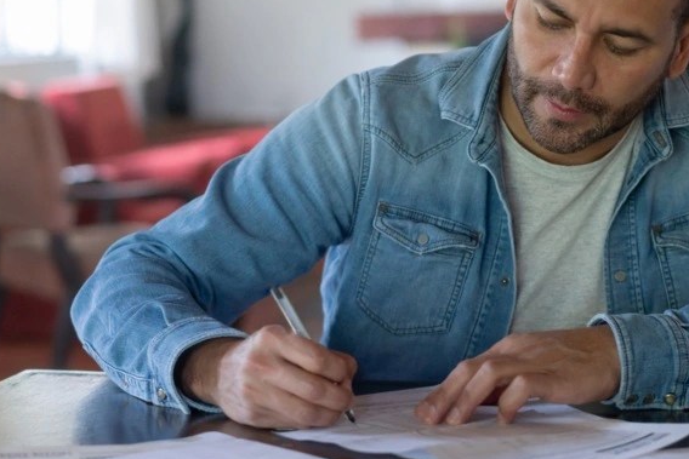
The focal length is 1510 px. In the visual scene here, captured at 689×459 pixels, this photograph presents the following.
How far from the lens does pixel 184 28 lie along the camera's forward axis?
26.7 feet

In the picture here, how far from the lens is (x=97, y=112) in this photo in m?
6.06

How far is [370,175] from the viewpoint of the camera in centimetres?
167

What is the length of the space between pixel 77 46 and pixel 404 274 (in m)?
5.51

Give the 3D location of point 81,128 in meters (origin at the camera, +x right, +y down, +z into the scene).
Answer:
(-1.02, -0.39, 5.91)

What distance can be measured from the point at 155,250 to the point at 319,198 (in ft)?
0.61

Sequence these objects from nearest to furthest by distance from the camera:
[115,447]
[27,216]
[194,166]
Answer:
[115,447] < [27,216] < [194,166]

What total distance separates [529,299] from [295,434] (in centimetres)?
46

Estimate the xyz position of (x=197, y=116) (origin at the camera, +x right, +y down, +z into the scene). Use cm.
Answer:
(-81, -62, 836)

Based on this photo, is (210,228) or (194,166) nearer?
(210,228)

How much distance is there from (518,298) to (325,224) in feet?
0.76

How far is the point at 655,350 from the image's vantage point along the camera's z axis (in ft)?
4.68

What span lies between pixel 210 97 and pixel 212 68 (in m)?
0.16

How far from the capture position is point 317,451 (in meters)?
1.26

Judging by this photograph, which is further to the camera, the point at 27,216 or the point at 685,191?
the point at 27,216

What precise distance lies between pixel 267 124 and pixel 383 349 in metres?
6.39

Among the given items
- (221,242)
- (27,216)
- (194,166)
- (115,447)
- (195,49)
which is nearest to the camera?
(115,447)

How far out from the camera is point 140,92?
7869mm

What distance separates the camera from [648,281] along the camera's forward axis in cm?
168

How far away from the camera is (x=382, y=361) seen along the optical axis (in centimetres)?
167

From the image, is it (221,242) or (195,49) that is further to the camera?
(195,49)

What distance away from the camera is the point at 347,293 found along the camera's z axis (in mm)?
1676

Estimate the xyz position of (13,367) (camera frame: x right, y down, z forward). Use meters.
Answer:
(-1.03, 0.43, 4.75)
